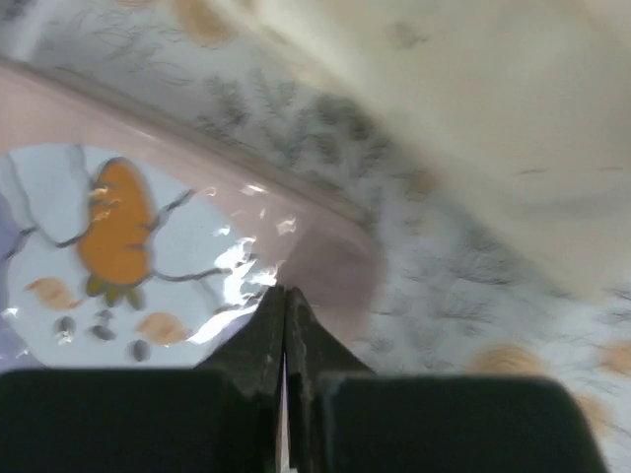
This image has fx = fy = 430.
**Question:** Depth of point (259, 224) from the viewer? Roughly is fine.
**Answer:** 6 inches

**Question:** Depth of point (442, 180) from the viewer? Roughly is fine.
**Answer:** 7 inches

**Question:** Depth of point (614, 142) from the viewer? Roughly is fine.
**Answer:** 6 inches

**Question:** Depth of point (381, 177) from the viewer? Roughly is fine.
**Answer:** 8 inches

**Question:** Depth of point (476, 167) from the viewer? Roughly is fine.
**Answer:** 7 inches

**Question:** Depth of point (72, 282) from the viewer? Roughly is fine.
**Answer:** 6 inches

